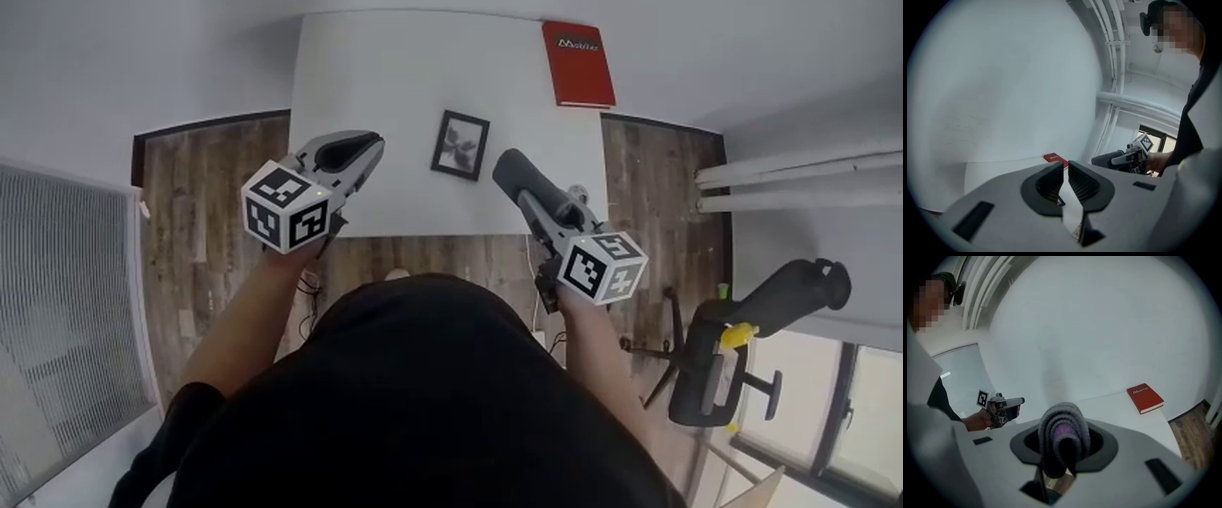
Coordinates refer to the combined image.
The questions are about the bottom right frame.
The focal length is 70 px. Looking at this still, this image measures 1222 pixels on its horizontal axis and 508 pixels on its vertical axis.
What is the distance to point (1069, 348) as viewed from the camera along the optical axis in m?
0.581

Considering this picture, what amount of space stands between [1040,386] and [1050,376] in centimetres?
21.7

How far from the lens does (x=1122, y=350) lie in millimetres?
430

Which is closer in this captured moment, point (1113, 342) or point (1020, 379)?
point (1113, 342)

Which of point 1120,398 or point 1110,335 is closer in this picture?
point 1110,335

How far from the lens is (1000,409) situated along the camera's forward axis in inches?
8.60

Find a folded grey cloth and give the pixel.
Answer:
(1063, 436)

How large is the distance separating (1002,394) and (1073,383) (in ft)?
4.183

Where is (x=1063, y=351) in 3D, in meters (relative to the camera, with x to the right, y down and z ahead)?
(-0.009, -0.245, 0.610)

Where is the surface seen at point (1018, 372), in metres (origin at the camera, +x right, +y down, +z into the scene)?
(-0.655, -0.112, 0.949)

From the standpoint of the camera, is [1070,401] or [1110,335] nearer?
[1110,335]

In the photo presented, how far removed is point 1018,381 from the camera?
1.019 m

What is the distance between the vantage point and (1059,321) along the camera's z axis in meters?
0.519

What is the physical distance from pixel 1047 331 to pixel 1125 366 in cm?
70.5

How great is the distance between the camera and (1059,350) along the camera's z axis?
620 millimetres

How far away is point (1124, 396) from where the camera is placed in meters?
0.479

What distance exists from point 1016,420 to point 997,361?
1.178 metres

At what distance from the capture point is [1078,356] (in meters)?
0.579
